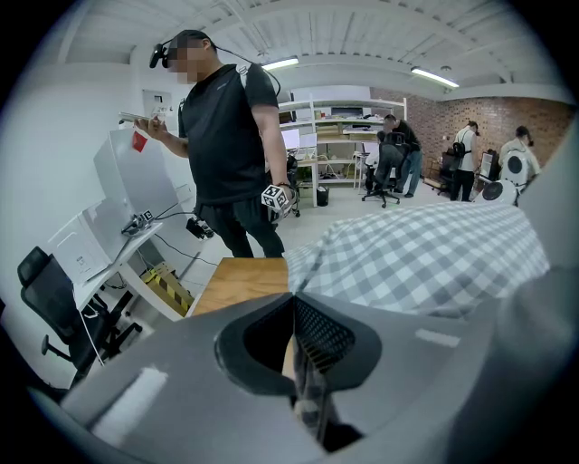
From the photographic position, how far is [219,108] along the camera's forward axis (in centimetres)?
42.6

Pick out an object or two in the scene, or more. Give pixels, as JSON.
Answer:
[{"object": "checked cloth", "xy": [311, 381]}]
